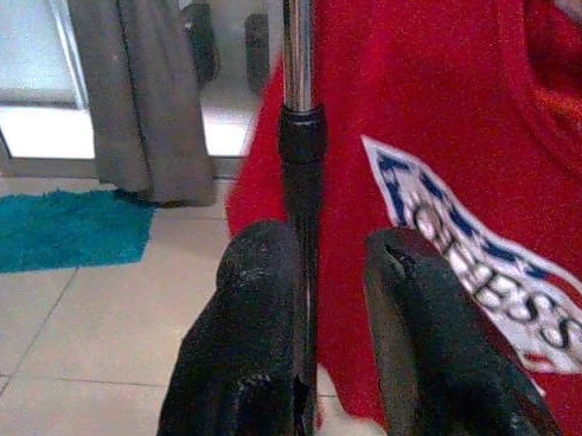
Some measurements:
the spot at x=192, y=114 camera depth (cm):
112.6
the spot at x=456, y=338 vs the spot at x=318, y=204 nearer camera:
spot at x=456, y=338
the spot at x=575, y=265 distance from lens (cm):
29.4
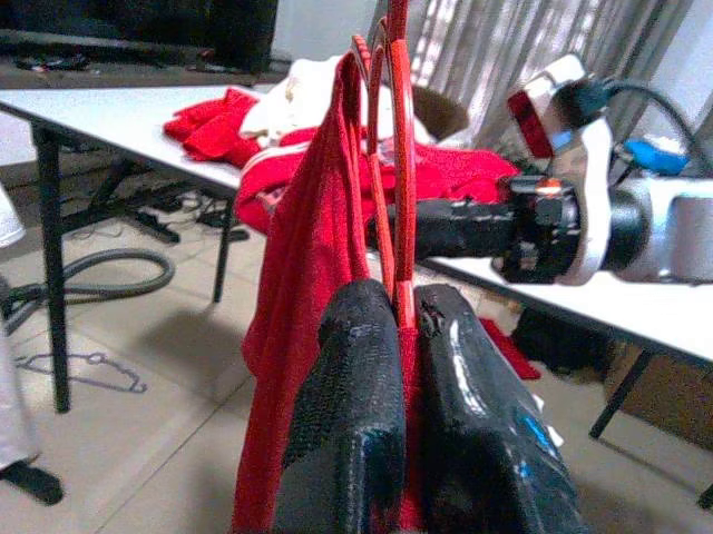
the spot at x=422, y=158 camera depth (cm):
69.9
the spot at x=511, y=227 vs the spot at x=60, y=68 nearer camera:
spot at x=511, y=227
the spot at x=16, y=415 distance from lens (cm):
80.4
